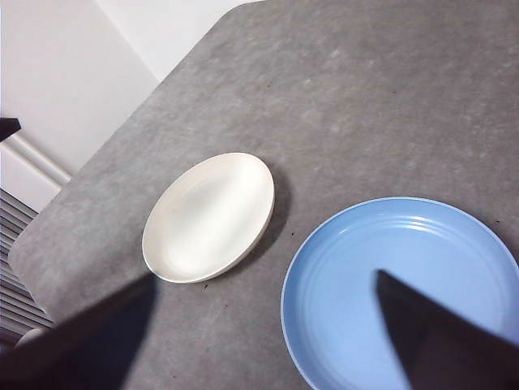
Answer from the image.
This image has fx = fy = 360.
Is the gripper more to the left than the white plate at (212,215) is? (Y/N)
N.
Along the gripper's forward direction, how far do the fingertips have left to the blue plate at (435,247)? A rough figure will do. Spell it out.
One hundred ninety-three millimetres.
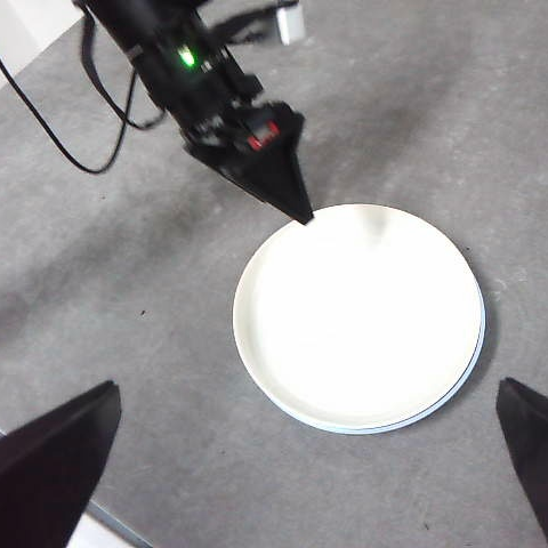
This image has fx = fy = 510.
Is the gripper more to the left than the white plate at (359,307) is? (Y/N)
Y.
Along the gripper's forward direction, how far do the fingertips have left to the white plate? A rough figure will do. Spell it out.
Three hundred five millimetres.
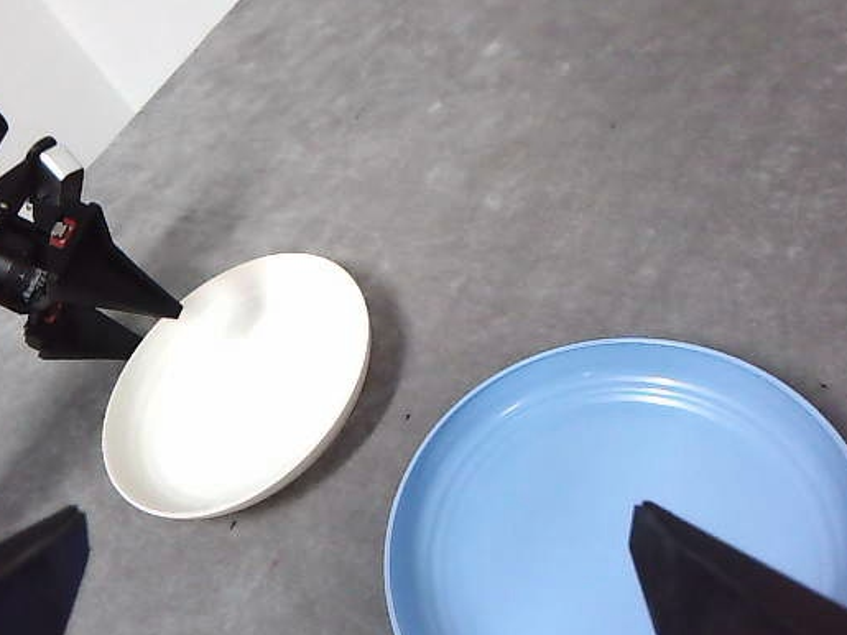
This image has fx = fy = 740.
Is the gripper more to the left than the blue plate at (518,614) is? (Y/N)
Y.
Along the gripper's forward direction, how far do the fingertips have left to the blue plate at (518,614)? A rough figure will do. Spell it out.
One hundred fifty-eight millimetres.
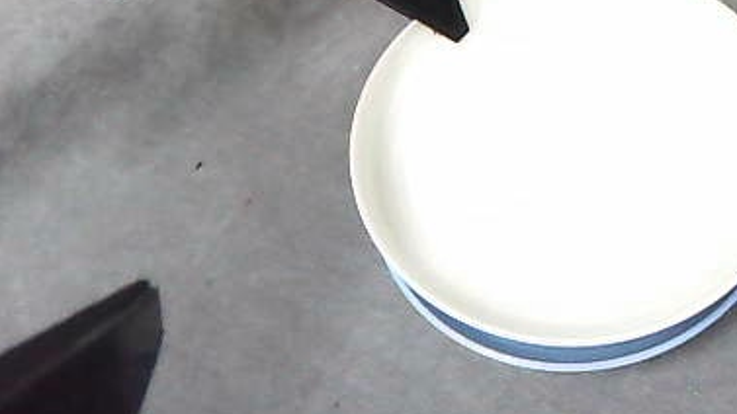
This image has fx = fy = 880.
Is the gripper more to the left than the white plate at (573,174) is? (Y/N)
Y.
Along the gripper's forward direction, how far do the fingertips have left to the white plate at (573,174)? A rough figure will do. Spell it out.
Two hundred seventy-two millimetres.
